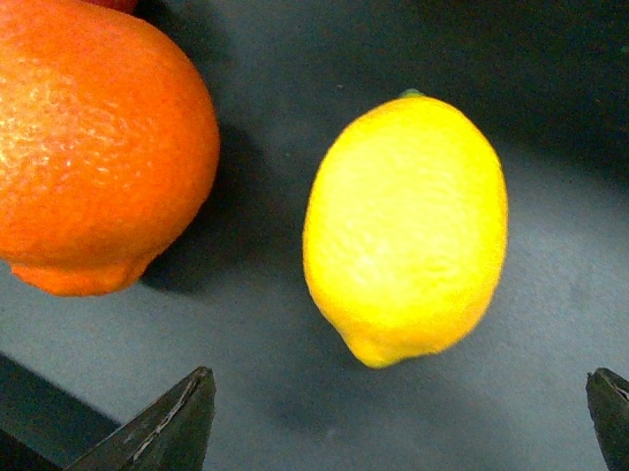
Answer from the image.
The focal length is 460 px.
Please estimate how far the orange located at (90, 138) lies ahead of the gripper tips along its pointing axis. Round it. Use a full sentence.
Projected onto the approach axis, the distance from the fingertips to the orange located at (90, 138) comes to 0.04m.
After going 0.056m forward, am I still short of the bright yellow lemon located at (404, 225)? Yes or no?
No.
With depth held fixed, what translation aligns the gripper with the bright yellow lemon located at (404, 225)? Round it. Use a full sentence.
To aim the arm at the bright yellow lemon located at (404, 225), jog it 0.00m right and 0.03m up.
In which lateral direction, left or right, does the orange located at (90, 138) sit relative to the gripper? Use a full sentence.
To bring the tool in line with the orange located at (90, 138), nudge it left.
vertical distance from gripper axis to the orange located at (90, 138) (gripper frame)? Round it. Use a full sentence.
In the gripper's frame, the orange located at (90, 138) sits relative to its pointing line, up or down, at 0.04m up.
